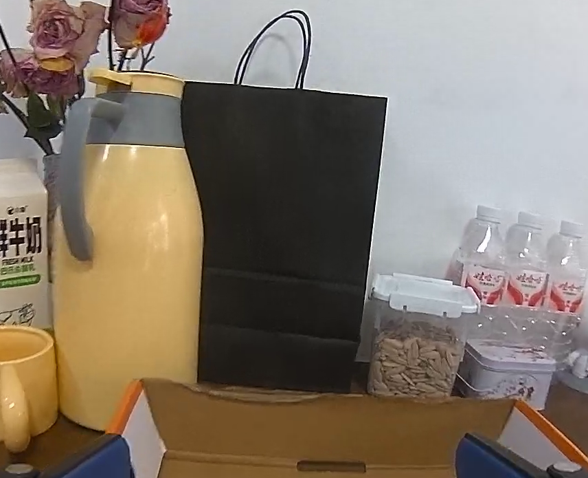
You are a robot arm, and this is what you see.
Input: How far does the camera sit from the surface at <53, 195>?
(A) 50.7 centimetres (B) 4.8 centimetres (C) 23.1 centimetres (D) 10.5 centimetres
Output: A
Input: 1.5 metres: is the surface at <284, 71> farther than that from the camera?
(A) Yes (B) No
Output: B
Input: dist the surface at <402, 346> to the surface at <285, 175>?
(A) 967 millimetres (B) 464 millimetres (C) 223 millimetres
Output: C
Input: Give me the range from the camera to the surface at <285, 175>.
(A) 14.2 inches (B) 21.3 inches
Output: B
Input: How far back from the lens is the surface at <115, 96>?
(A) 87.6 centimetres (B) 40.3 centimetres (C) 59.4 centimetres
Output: B
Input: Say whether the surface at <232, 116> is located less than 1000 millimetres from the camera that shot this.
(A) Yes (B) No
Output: A
